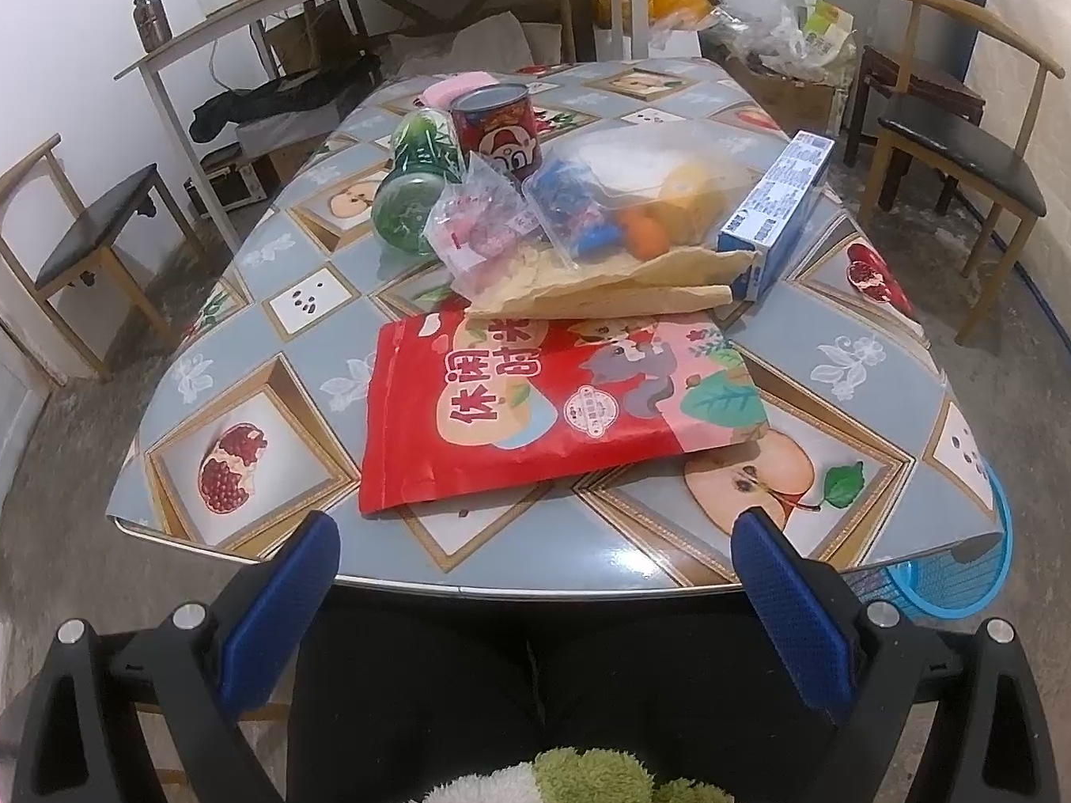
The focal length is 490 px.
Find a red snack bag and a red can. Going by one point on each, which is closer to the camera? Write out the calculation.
Red snack bag: pixel (469, 403), depth: about 25.0 cm
Red can: pixel (495, 122), depth: about 32.8 cm
Compare the depths: 25.0 < 32.8
Closer: red snack bag
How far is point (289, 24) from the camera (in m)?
1.197
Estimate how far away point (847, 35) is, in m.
1.085
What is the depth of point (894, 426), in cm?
21.9
